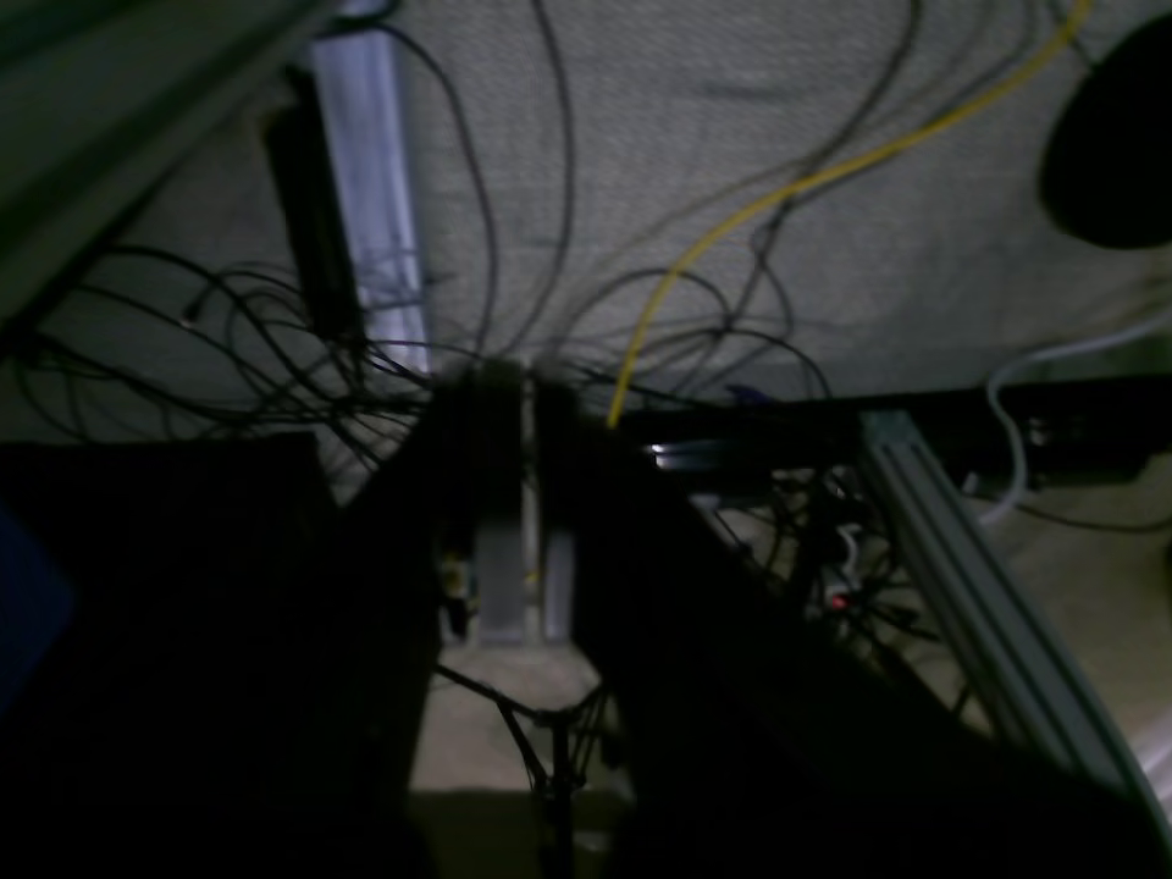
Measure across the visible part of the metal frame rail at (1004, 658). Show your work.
True size ≈ 7.4 cm
Endpoints: (970, 680), (1050, 630)
Apparent size = sqrt((1050 - 970)^2 + (680 - 630)^2) = 94 px
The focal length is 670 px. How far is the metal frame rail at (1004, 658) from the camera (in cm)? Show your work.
Depth = focal length * true size / apparent size = 670 * 7.4 / 94 = 52.7 cm
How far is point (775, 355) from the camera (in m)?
0.693
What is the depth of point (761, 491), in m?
0.785
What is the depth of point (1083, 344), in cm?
68.0
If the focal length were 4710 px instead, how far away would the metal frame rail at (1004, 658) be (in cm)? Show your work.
Depth = focal length * true size / apparent size = 4710 * 7.4 / 94 = 370.8 cm
